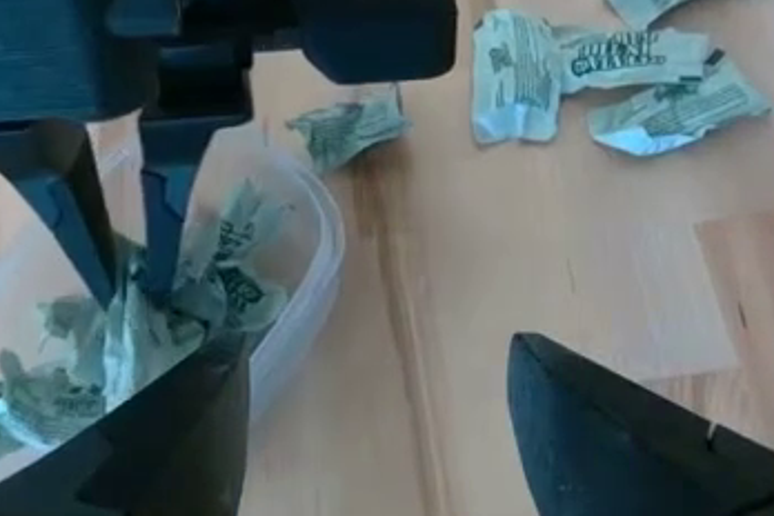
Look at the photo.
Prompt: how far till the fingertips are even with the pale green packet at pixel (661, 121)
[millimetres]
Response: It's 145 millimetres.

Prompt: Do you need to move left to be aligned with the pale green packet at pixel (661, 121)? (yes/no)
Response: no

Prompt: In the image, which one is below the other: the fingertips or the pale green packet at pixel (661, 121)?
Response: The fingertips appear below the pale green packet at pixel (661, 121) in the image.

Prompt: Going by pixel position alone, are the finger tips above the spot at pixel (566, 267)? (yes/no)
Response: No.

